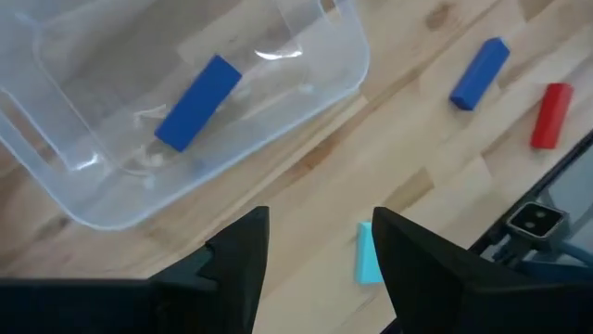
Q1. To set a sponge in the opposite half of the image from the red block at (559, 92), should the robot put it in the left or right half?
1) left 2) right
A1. 1

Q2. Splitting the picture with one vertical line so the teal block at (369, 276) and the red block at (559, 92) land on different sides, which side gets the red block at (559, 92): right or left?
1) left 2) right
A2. 2

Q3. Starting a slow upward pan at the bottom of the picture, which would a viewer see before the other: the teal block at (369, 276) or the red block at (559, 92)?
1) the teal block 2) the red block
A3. 1

